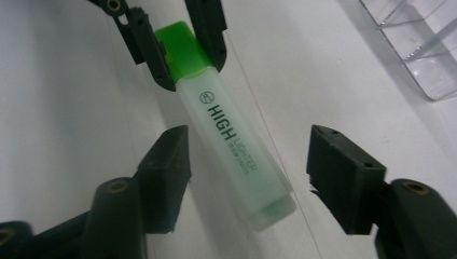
Q: Is the x-value of the green highlighter at <259, 187> larger than that of the green lid at <188, 59> in the image?
A: yes
Q: Is pulling the green highlighter at <259, 187> to the left in the photo a way to move it away from the green lid at <188, 59>?
A: no
Q: When handing tools across in bottom-to-top image order, which of the green highlighter at <259, 187> or the green lid at <188, 59> passes over last?
A: the green lid
